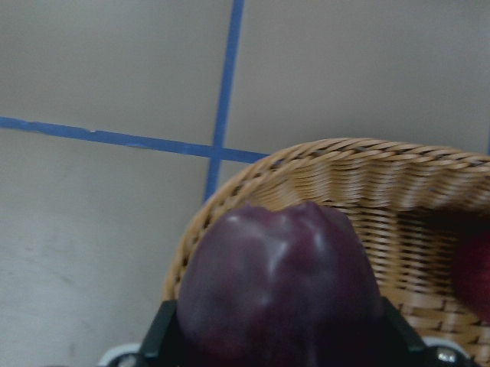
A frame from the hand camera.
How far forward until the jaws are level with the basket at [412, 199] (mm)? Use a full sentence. The forward offset of the basket at [412, 199] from the gripper's fingertips along the approach axis is 118 millimetres.
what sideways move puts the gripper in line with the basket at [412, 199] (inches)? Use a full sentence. Seen from the wrist camera, the basket at [412, 199] is offset from the fingertips by 5 inches right.
